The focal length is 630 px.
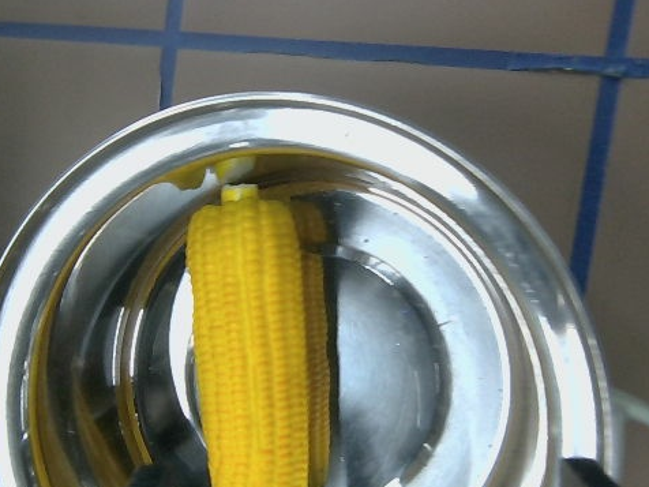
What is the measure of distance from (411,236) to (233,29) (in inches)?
6.33

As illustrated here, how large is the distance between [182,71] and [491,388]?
0.239 m

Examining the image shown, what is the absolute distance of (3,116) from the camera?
38.5 centimetres

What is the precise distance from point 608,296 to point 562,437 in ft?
0.443

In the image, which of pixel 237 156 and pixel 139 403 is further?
pixel 139 403

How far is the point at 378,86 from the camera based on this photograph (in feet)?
1.115

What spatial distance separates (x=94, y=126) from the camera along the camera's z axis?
37.3 cm

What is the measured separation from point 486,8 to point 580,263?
0.139m

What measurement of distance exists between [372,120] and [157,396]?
0.607ft

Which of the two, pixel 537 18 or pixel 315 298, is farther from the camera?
pixel 537 18

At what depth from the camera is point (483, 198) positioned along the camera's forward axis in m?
0.207

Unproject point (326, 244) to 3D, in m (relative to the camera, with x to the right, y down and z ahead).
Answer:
(0.001, 0.001, 0.303)

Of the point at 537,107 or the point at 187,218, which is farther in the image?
the point at 537,107

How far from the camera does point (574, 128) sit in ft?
1.054

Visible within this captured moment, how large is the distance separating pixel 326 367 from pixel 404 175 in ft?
0.386

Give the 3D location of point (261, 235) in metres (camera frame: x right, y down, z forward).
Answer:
(-0.026, -0.003, 0.259)

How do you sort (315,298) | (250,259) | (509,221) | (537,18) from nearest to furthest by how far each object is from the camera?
(509,221) < (250,259) < (315,298) < (537,18)

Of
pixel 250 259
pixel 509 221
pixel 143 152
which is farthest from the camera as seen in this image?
pixel 250 259

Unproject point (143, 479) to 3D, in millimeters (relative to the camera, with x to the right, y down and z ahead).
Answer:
(-39, 51, 136)

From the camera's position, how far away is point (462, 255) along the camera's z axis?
0.910 ft

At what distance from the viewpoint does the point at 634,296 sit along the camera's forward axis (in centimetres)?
31.6

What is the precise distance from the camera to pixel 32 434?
0.813 ft

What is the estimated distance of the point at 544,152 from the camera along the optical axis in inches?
12.75
